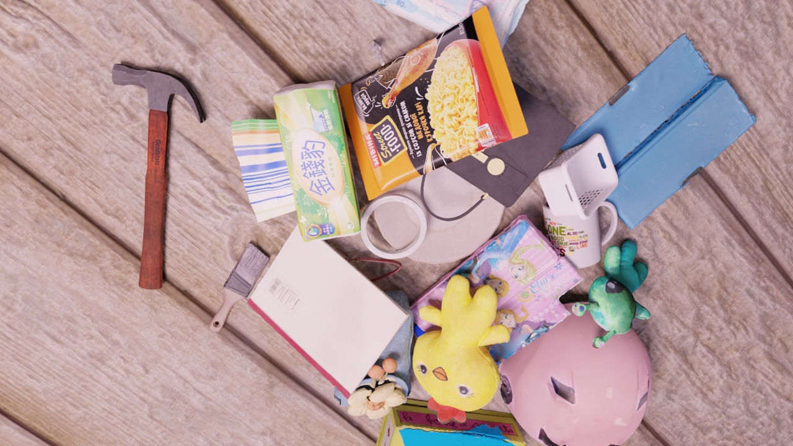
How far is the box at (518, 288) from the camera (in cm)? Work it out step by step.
Edges: (417, 336), (543, 234)
True span ≈ 23.5 cm
Span in pixels = √((543 - 417)² + (336 - 234)²) = 162 px
Focal length ≈ 570 px
Depth = focal length · true span / span in pixels = 570 · 23.5 / 162 = 82.7 cm
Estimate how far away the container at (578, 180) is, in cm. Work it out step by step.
Edges: (546, 200), (613, 162)
True span ≈ 10.3 cm
Span in pixels = √((613 - 546)² + (200 - 162)²) = 77 px
Depth = focal length · true span / span in pixels = 570 · 10.3 / 77 = 76.2 cm
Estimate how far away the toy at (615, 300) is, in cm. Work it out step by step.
Edges: (572, 313), (647, 267)
True span ≈ 12.7 cm
Span in pixels = √((647 - 572)² + (313 - 267)²) = 88 px
Depth = focal length · true span / span in pixels = 570 · 12.7 / 88 = 82.3 cm
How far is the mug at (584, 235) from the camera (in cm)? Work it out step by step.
Edges: (544, 222), (618, 222)
True span ≈ 10.7 cm
Span in pixels = 618 - 544 = 74 px
Depth = focal length · true span / span in pixels = 570 · 10.7 / 74 = 82.4 cm
